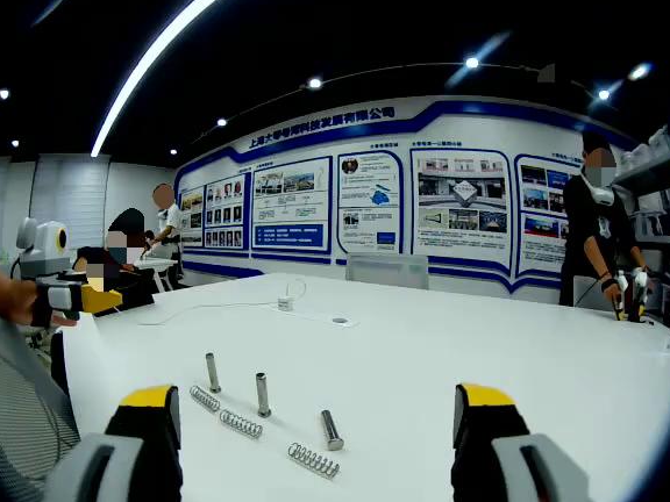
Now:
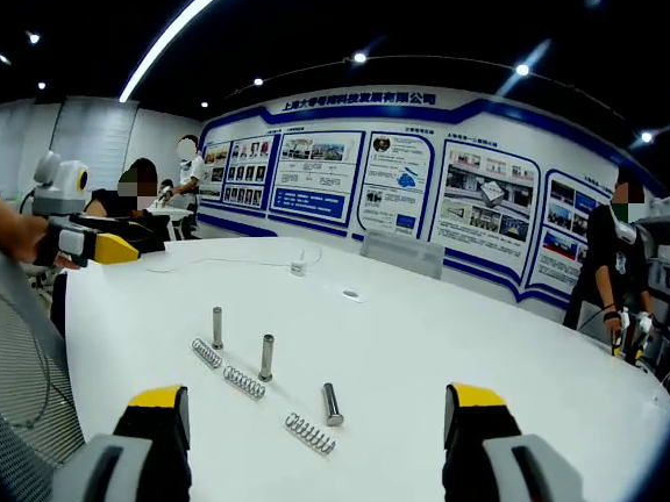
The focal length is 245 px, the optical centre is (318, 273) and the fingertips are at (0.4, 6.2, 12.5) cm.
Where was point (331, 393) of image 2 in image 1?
[329, 419]
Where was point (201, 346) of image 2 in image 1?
[199, 392]
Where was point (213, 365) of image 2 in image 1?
[212, 408]
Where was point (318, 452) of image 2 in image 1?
[323, 476]
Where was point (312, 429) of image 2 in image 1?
[314, 455]
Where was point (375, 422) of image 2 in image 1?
[376, 440]
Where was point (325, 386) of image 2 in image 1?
[322, 413]
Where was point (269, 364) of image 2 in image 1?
[265, 400]
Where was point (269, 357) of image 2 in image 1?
[264, 393]
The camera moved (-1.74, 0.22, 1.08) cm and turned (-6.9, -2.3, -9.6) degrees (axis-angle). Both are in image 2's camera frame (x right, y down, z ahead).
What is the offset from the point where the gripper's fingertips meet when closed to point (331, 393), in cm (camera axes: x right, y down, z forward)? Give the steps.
Match in image 1: (329, 419)
Lens distortion: too large to triangulate
Depth ≈ 24.6 cm
Right of the camera ≈ 1.4 cm
Down from the camera ≈ 13.2 cm
From the fingertips = (right, down, depth) − fingertips = (1.4, 13.2, 24.6) − (0.4, 6.2, 12.5) = (1.0, 7.0, 12.1) cm
If I closed now, would that point be between the fingertips? no
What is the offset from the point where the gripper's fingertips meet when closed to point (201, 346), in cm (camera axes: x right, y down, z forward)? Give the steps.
Match in image 1: (199, 392)
Lens distortion: too large to triangulate
Depth ≈ 27.7 cm
Right of the camera ≈ -14.9 cm
Down from the camera ≈ 9.3 cm
From the fingertips = (right, down, depth) − fingertips = (-14.9, 9.3, 27.7) − (0.4, 6.2, 12.5) = (-15.3, 3.1, 15.2) cm
If I closed now, would that point be between the fingertips? no
